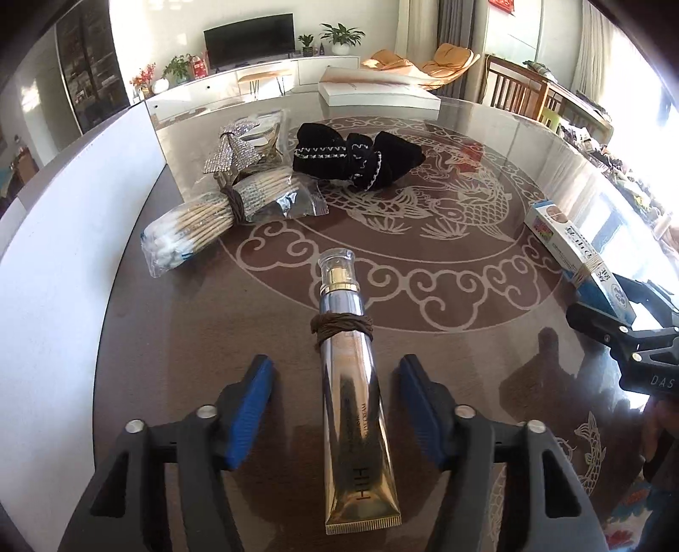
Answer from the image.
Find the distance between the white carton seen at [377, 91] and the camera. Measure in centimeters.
34.3 centimeters.
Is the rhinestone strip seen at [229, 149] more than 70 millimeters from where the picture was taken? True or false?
True.
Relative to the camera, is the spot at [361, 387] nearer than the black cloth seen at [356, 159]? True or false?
True.
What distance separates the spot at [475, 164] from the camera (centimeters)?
24.7 centimeters.
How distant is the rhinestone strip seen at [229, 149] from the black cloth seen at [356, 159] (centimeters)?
9.9 centimeters.
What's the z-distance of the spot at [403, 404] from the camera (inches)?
4.6 inches.
